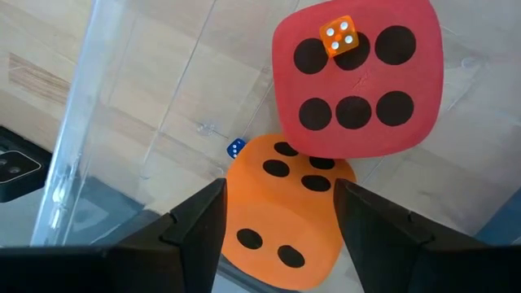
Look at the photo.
Panning which way, right or left, would carry the small orange translucent die at (339,36) out of view before it ever reaches the centre? Answer: Left.
If this photo were rotated 90 degrees clockwise, would the small orange translucent die at (339,36) end up nearer the bottom or top? Answer: Bottom.
With y measured upward from the image's bottom edge, which of the red die at (359,98) or the small orange translucent die at (339,36) comes first when sorting by y ascending? Answer: The red die.
